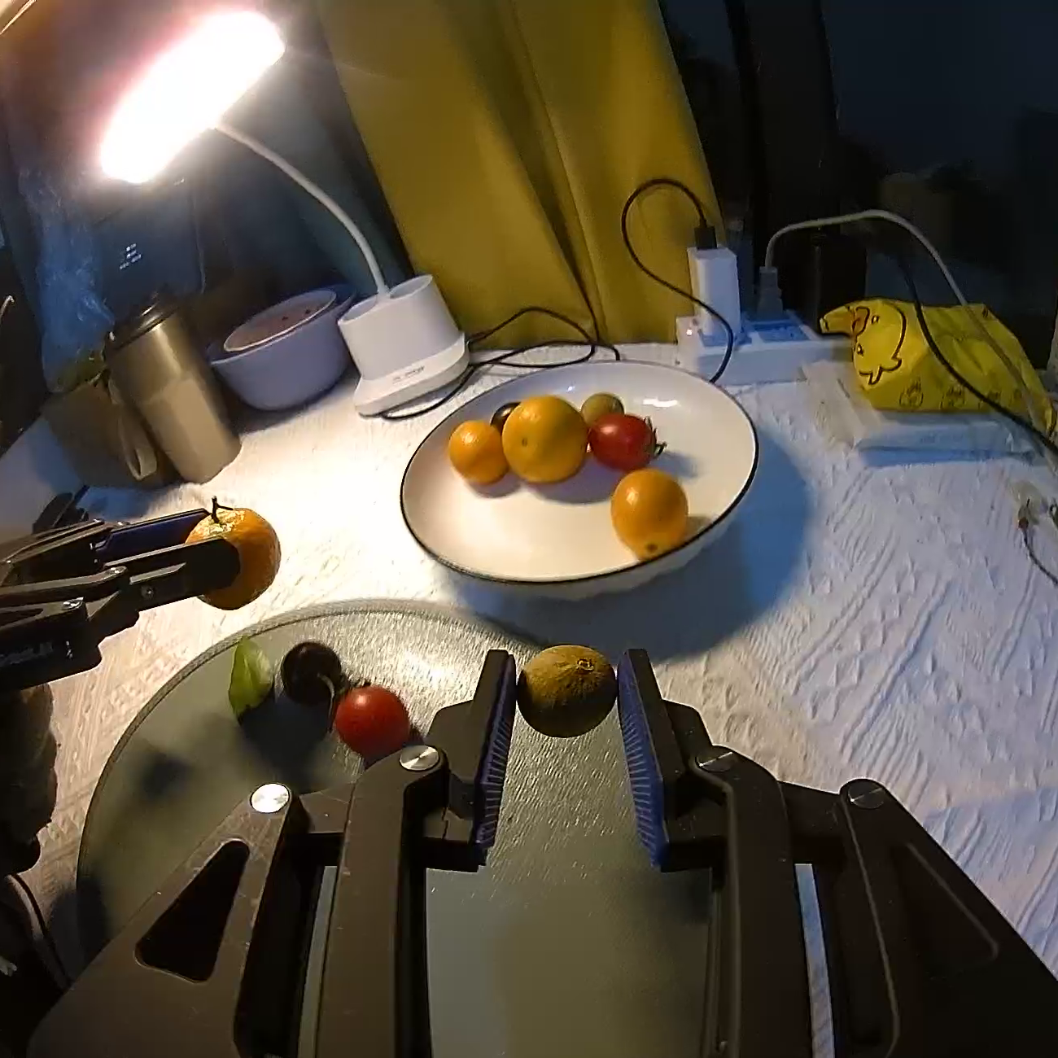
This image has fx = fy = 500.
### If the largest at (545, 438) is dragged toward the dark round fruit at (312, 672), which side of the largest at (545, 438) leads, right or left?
left

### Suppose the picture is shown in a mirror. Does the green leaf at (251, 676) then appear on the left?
no

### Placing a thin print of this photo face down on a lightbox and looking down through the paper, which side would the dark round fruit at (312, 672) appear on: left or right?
right

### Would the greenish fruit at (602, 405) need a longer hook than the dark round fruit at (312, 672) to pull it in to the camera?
yes

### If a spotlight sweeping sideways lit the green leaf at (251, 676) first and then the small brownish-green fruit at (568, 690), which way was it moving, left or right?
right

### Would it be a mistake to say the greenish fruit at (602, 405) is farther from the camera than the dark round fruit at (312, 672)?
no

